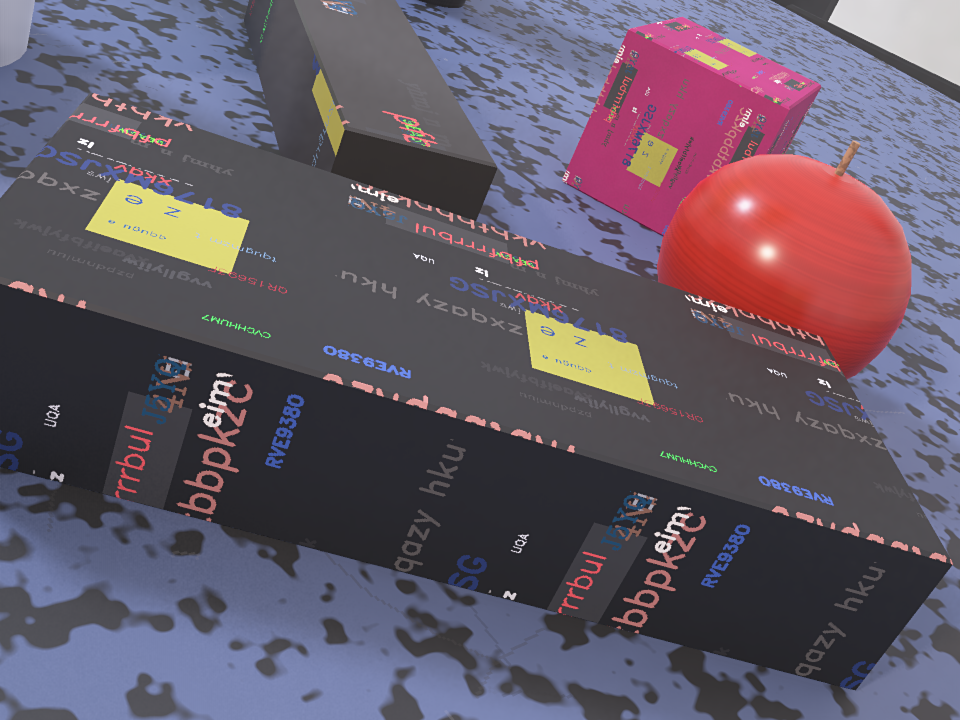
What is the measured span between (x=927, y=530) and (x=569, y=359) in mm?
79

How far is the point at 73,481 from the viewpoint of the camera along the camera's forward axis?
0.662 ft

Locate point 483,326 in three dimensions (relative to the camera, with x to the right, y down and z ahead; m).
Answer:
(0.001, -0.007, 0.228)

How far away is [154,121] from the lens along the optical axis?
0.252 m

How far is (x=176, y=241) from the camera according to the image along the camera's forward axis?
0.693ft

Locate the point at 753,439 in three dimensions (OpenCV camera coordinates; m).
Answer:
(0.056, 0.016, 0.230)

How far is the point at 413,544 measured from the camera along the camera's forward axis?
8.34 inches

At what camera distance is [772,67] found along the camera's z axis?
1.462ft

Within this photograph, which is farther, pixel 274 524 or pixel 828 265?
pixel 828 265

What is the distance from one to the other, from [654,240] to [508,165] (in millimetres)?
63

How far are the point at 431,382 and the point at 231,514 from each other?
0.045 m

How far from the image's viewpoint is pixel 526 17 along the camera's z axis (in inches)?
25.84

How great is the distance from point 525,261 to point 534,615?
0.085 metres

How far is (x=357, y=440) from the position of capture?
19.9 centimetres

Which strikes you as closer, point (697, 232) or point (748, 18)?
point (697, 232)

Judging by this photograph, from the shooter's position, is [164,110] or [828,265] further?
[164,110]

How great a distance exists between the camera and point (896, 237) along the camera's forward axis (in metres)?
0.312

